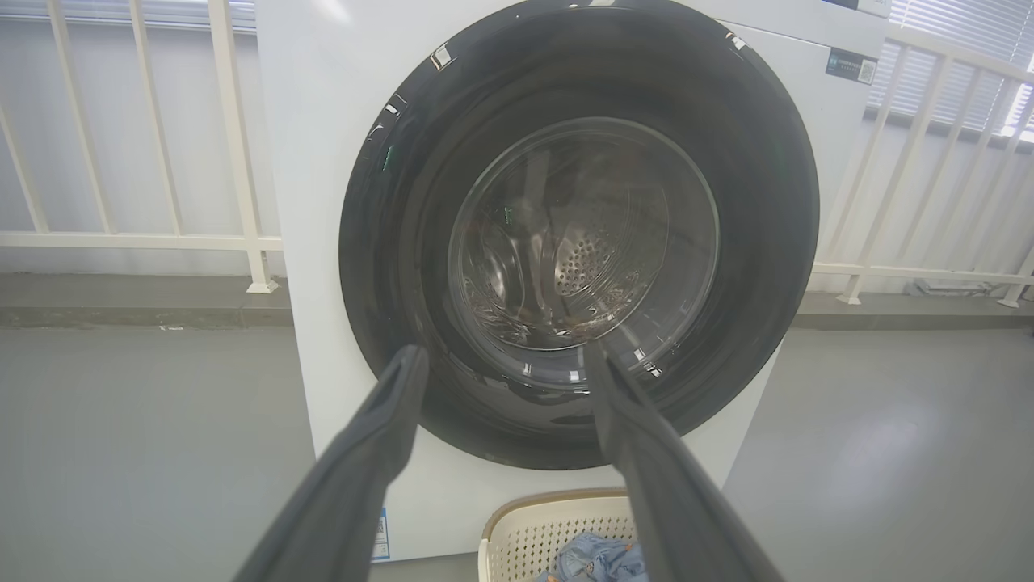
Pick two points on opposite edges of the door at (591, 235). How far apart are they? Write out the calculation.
True size ~ 46.1 cm
Endpoints: (340, 235), (813, 235)
Size in the image = 813 - 340 = 473 px
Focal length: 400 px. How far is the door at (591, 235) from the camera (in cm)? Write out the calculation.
Distance = focal length * true size / size in the image = 400 * 46.1 / 473 = 39.0 cm
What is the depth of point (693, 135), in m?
0.369
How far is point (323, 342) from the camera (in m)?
0.403
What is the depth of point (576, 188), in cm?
41.6
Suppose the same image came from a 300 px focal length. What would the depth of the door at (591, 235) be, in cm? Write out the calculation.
Distance = focal length * true size / size in the image = 300 * 46.1 / 473 = 29.2 cm
